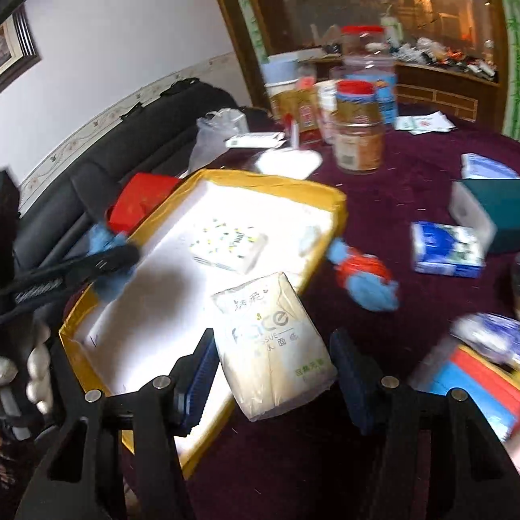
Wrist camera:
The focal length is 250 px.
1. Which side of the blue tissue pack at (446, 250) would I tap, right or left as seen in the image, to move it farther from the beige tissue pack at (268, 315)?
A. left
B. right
A
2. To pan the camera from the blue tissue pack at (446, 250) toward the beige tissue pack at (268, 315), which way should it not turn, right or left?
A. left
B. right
B
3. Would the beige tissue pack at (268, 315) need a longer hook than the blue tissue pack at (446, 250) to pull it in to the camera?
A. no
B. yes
A
